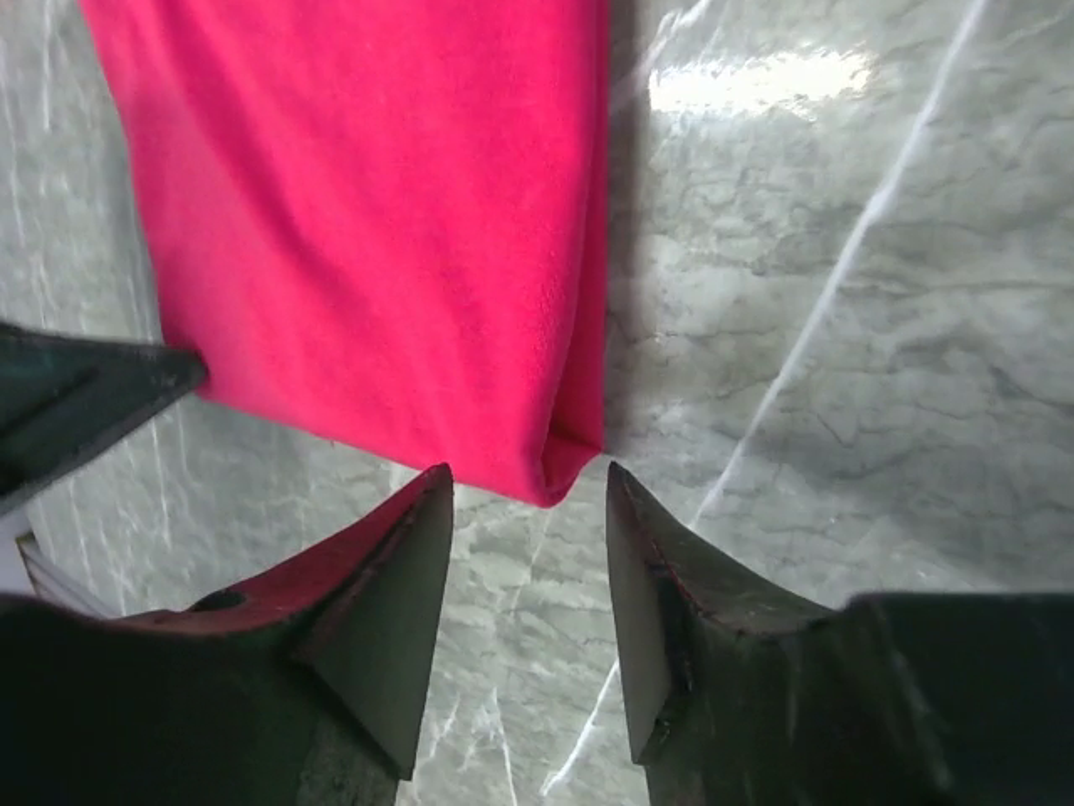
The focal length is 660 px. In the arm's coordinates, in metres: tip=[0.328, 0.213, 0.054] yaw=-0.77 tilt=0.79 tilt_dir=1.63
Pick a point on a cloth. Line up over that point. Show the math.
Cloth: pixel (371, 175)
Going straight down, the gripper lands at: (622, 422)
Error right in the image ≈ -0.072 m
Error up in the image ≈ 0.063 m
Image right, in the arm's axes = (cos(yaw), sin(yaw)) = (cos(-0.77), sin(-0.77)) = (0.718, -0.696)
Image up, in the arm's axes = (-sin(yaw), cos(yaw)) = (0.696, 0.718)
Move = error right × image right + error up × image up = -0.072 × (0.718, -0.696) + 0.063 × (0.696, 0.718) = (-0.008, 0.095) m
New position = tip + move = (0.328, 0.213) + (-0.008, 0.095) = (0.320, 0.308) m
Length of the move = √((-0.008)² + 0.095²) = 0.095 m
Already lined up (within 0.02 m)? 0.095 ≥ 0.02, so no
